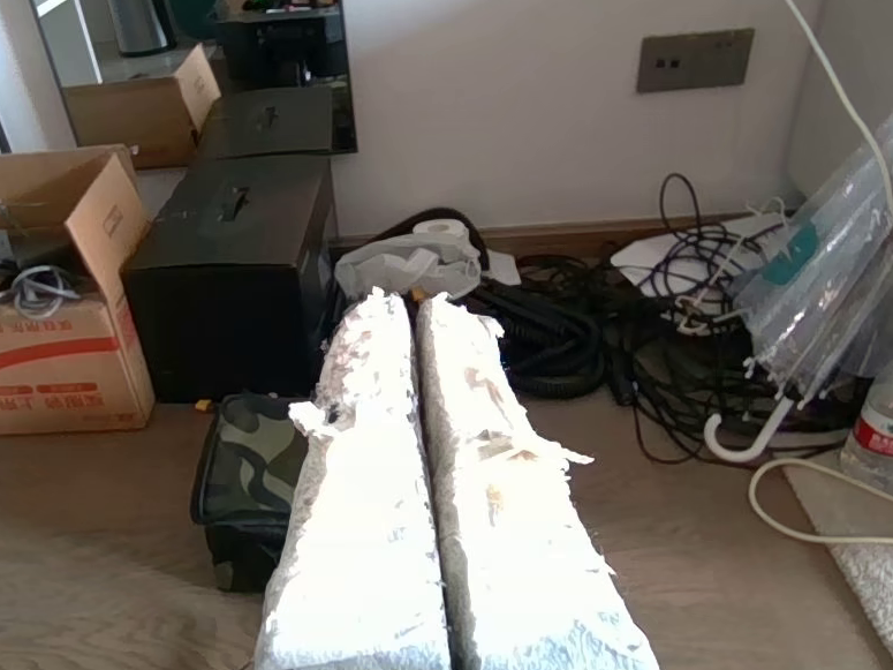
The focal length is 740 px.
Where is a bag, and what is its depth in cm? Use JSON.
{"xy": [248, 469], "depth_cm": 82.4}
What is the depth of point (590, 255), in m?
1.423
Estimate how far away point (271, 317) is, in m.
1.066
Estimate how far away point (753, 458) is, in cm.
97.4
